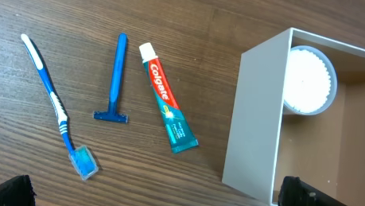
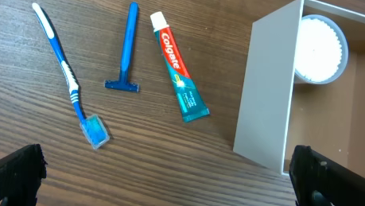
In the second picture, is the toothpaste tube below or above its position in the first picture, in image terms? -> Above
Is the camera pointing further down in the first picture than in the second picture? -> No
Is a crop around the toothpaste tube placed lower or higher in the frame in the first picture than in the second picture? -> Lower
